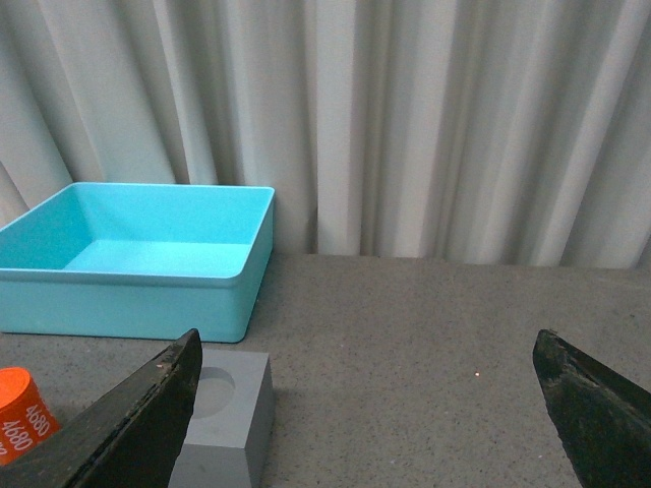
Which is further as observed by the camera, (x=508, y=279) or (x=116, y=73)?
(x=508, y=279)

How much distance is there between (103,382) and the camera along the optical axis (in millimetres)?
421

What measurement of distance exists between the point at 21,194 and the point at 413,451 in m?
0.651

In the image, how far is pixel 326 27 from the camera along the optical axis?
19.15 inches

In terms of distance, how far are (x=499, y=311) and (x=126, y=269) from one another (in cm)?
53.0

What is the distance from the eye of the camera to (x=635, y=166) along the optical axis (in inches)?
22.05

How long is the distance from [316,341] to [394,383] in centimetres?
10.3

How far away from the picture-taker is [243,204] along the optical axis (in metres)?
0.625

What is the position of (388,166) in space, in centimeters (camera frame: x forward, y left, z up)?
(60.8, -9.3, 12.4)

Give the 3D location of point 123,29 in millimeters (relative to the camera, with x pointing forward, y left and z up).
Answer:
(513, 259, 281)

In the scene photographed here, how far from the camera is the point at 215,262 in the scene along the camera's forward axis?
0.616 metres

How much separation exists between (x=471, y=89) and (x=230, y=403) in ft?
1.622

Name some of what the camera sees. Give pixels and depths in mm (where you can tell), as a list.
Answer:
- round-recess cube [226, 417]: 300 mm
- box [142, 269]
- orange cylinder [22, 412]: 315 mm

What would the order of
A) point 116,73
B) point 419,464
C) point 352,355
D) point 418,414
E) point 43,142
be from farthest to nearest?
point 43,142
point 116,73
point 352,355
point 418,414
point 419,464

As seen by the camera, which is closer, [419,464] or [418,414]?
[419,464]

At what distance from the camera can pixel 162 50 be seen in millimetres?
535

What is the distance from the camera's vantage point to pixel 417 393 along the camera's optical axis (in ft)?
1.353

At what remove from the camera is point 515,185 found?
572 mm
